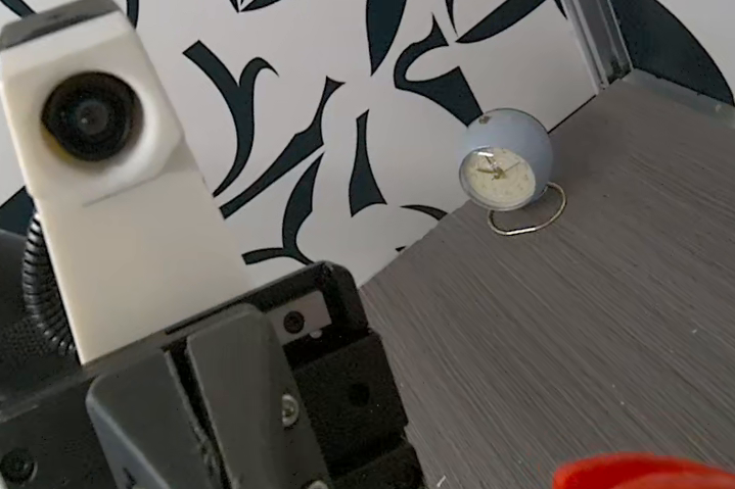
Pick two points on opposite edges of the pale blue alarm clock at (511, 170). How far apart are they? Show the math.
Actual size ≈ 8.4 cm
Edge pixels: (461, 184), (552, 160)
Apparent size = √((552 - 461)² + (184 - 160)²) = 94 px
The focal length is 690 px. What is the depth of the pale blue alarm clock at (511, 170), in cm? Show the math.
Distance = focal length · actual size / apparent size = 690 · 8.4 / 94 = 61.7 cm
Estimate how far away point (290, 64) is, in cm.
69.5
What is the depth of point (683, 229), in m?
0.562
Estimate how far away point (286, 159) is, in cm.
73.6
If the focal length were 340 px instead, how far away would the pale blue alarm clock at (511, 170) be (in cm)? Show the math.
Distance = focal length · actual size / apparent size = 340 · 8.4 / 94 = 30.4 cm
